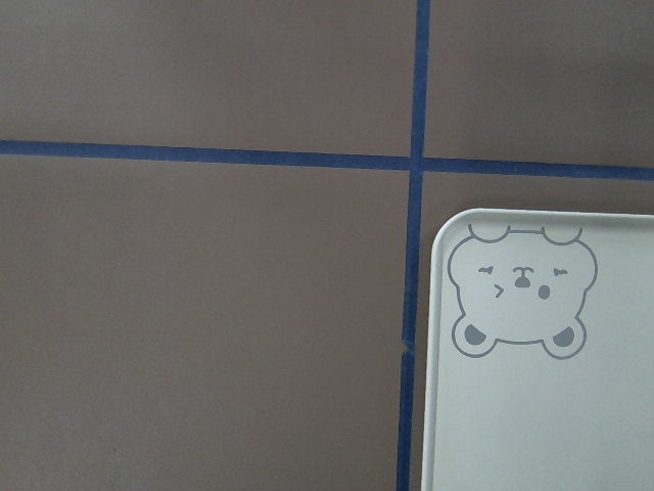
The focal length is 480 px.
**Let me know the depth of the spot at 335,23.**
Approx. 0.342 metres.

**depth from camera for the spot at 171,51**
Approx. 0.339 metres.

**How far does the spot at 66,329 lie from the point of view of this shot?**
Approx. 0.345 metres.

**Not the pixel distance, the real one: how far is the spot at 190,310 from the spot at 167,163?**
Approx. 0.108 metres.

**The spot at 415,242 — depth?**
Approx. 0.351 metres.

**From this vantage point, how far off is the spot at 190,310?**
Approx. 0.347 metres.

**At what distance from the camera does the spot at 167,163 appear?**
Approx. 0.342 metres.

